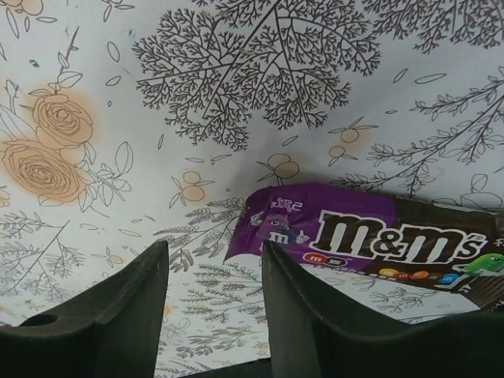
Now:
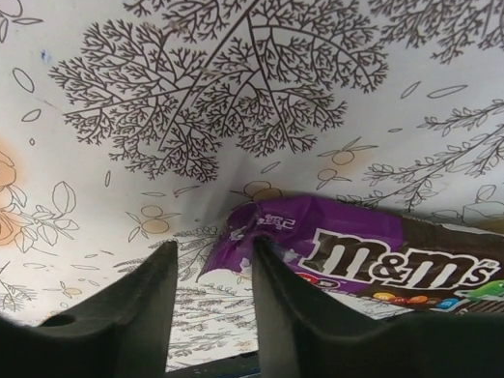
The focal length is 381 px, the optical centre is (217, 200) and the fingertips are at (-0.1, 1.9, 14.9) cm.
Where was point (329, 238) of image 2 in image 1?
[332, 217]
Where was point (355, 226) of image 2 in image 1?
[354, 207]
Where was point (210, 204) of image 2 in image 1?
[239, 174]
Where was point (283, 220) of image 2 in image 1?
[292, 203]
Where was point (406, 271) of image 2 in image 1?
[403, 245]
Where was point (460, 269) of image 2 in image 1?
[451, 242]
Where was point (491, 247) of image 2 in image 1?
[477, 221]
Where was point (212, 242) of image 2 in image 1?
[238, 216]
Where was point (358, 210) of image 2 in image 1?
[356, 193]
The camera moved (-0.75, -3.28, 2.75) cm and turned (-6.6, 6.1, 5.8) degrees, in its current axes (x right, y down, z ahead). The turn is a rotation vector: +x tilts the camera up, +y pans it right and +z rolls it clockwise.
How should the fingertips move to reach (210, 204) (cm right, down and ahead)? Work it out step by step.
In image 1: (239, 174)
Lens distortion: small
Corrected for the turn = (239, 174) rotated by (6.6, -6.1, -5.8) degrees = (193, 129)
Parallax in y = 129 − 204 = -75 px
Pixels from centre = 129 − 200 = -71 px
Depth = (focal length × move down − pixels from centre × move ahead) / parallax = (381 × (-3.28) − (-71) × 2.75) / (-75) = (-1249.68 − (-195.25)) / (-75) = -1054.43 / (-75) = 14.1 cm
Right of the camera = (x − centre x) × depth / focal length = (210 − 217) × 14.1 / 381 = -0.3 cm
Down from the camera = (y − centre y) × depth / focal length = (204 − 200) × 14.1 / 381 = 0.1 cm
From the fingertips = (right, down, depth) − fingertips = (-0.3, 0.1, 14.1) − (-0.1, 1.9, 14.9) = (-0.2, -1.8, -0.8) cm
Between the fingers? maybe
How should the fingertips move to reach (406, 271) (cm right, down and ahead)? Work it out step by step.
In image 1: (403, 245)
Lens distortion: small
Corrected for the turn = (403, 245) rotated by (6.6, -6.1, -5.8) degrees = (356, 184)
Parallax in y = 184 − 271 = -87 px
Pixels from centre = 184 − 200 = -16 px
Depth = (focal length × move down − pixels from centre × move ahead) / parallax = (381 × (-3.28) − (-16) × 2.75) / (-87) = (-1249.68 − (-44)) / (-87) = -1205.68 / (-87) = 13.9 cm
Right of the camera = (x − centre x) × depth / focal length = (406 − 217) × 13.9 / 381 = 6.9 cm
Down from the camera = (y − centre y) × depth / focal length = (271 − 200) × 13.9 / 381 = 2.6 cm
From the fingertips = (right, down, depth) − fingertips = (6.9, 2.6, 13.9) − (-0.1, 1.9, 14.9) = (7.0, 0.7, -1.0) cm
Between the fingers? no
